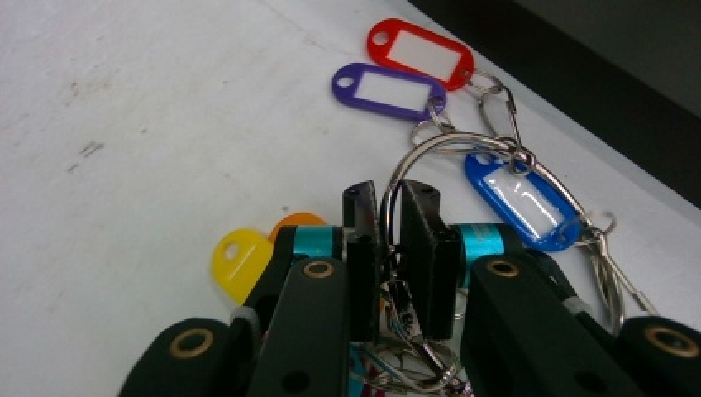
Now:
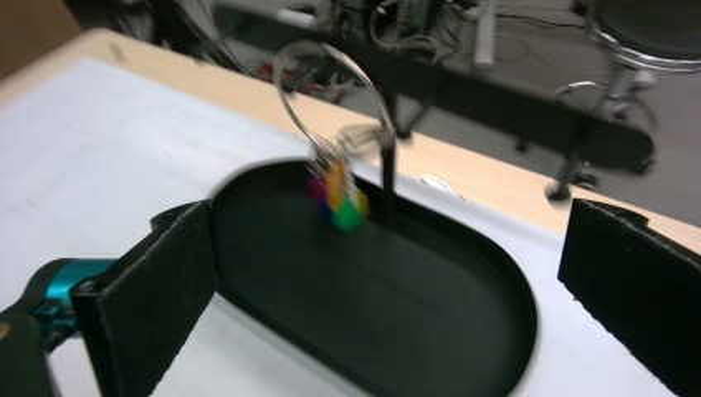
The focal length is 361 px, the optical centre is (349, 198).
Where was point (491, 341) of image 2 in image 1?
out of view
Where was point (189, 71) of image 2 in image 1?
out of view
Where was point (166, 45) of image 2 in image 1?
out of view
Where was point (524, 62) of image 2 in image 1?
out of view
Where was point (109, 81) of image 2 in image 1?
out of view
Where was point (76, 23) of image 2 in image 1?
out of view
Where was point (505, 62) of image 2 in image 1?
out of view
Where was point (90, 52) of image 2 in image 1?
out of view
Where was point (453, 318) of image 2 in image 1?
out of view
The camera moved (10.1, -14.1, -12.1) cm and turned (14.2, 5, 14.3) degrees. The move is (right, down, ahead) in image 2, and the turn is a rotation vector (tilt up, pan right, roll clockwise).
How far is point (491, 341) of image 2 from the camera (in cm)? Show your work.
In image 1: out of view, so can't triangulate
Estimated depth ~ 28.2 cm
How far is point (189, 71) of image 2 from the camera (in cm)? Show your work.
In image 1: out of view, so can't triangulate
Estimated depth ~ 52.6 cm
